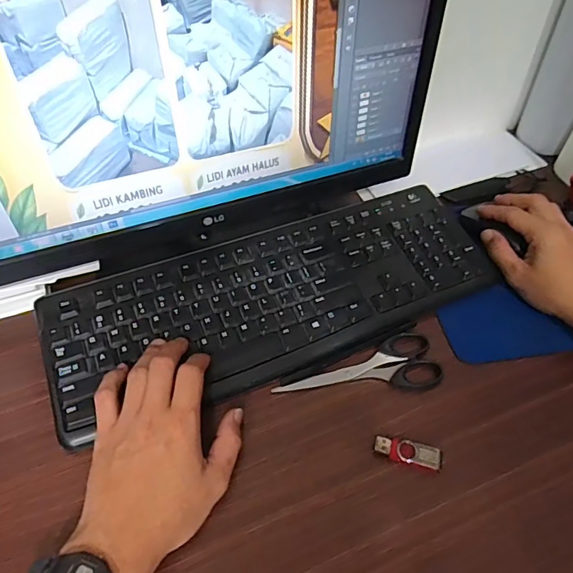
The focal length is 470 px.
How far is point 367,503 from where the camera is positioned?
1.184 ft

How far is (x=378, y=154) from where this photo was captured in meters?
0.47

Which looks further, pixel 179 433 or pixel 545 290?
pixel 545 290

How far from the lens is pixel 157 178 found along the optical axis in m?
0.39

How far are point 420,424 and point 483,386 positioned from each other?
0.07m

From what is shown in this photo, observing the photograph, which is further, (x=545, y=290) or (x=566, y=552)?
(x=545, y=290)

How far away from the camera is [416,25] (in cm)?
38.5

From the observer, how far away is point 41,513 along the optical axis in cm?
35.8

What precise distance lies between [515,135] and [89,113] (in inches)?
23.76

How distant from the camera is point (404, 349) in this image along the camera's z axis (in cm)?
44.5

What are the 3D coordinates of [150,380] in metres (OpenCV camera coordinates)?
(-0.103, 0.071, 0.361)

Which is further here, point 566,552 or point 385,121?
point 385,121

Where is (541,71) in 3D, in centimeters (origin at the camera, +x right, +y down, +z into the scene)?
(33.5, -28.3, 60.7)

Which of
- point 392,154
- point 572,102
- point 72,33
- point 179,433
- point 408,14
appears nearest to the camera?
point 72,33

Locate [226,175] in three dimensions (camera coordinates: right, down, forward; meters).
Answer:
(-0.052, -0.098, 0.412)

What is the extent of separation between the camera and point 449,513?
37.3cm

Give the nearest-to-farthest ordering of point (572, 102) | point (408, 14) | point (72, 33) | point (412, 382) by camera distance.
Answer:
point (72, 33) → point (408, 14) → point (412, 382) → point (572, 102)

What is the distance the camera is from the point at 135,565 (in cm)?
30.3

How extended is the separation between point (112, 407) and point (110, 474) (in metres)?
0.05

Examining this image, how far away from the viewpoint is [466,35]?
2.190 feet

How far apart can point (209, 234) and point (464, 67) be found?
0.47m

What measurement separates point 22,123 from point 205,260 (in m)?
0.20

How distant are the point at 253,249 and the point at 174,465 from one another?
23.0cm
